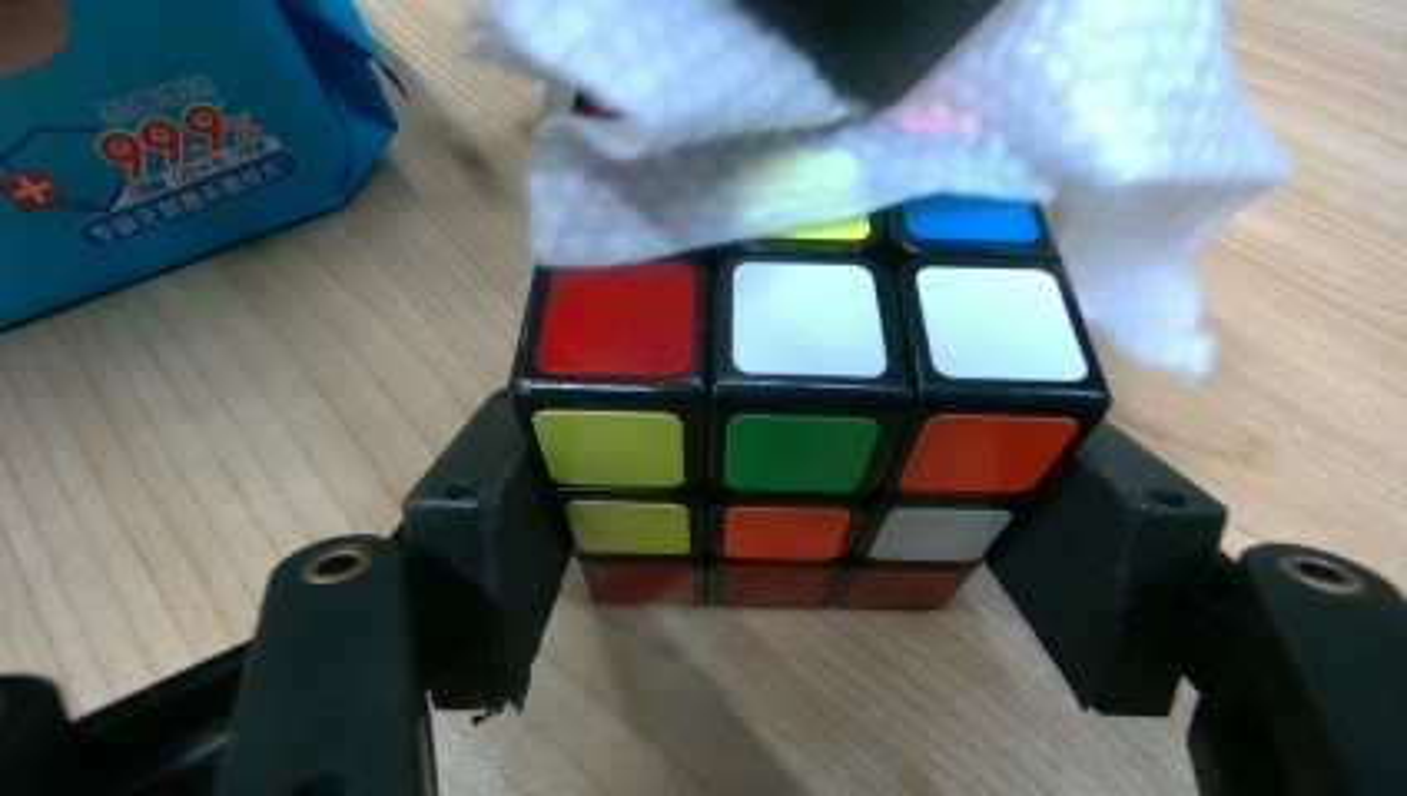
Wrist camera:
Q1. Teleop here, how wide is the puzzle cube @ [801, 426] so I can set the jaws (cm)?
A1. 5.3

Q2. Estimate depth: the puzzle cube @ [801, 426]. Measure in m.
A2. 0.066

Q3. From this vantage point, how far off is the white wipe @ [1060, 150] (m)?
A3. 0.079

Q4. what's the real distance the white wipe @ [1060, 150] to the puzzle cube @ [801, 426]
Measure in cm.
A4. 4.5

